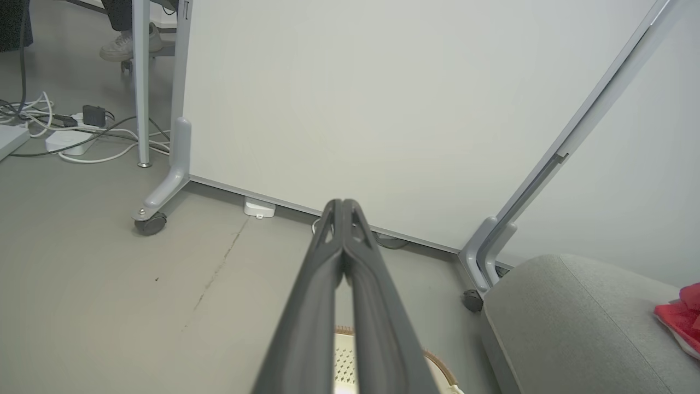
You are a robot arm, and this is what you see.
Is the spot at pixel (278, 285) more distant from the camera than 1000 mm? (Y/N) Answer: N.
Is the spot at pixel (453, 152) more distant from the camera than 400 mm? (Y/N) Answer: Y.
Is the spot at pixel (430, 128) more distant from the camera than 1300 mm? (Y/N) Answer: N.
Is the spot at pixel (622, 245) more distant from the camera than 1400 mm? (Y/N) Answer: N.
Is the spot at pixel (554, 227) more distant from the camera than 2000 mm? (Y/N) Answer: N.
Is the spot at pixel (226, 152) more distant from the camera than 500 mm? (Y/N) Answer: Y.
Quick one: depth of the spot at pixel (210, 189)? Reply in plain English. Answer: The camera sees the spot at pixel (210, 189) at a depth of 877 mm.
